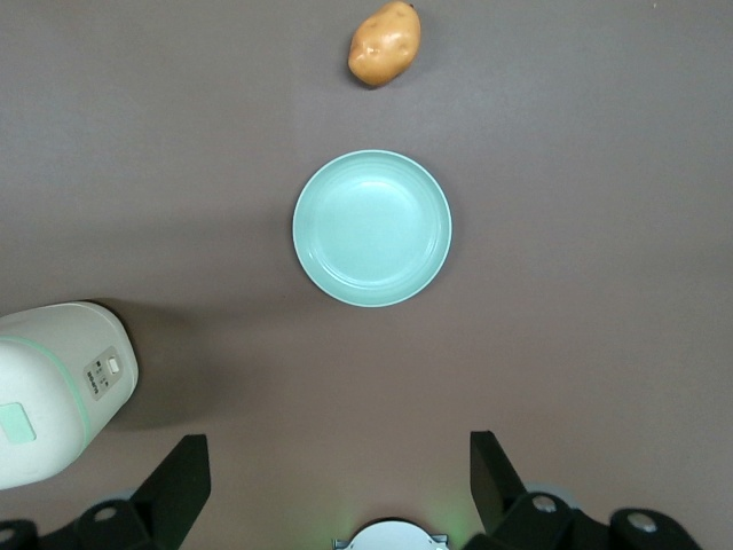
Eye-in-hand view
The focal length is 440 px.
Measured from the camera, the surface at x=582, y=400 is 25.5 inches away.
Relative to the camera, the surface at x=92, y=364 sits at a depth of 19.8 inches.
The distance between the camera and the surface at x=584, y=398 comes out to 25.5 inches.
The depth at the surface at x=283, y=186 is 21.9 inches.
Measured point to point, the surface at x=526, y=368 and the surface at x=584, y=398 are 4.1 inches apart.
The distance between the camera and the surface at x=209, y=265 comes out to 22.9 inches.
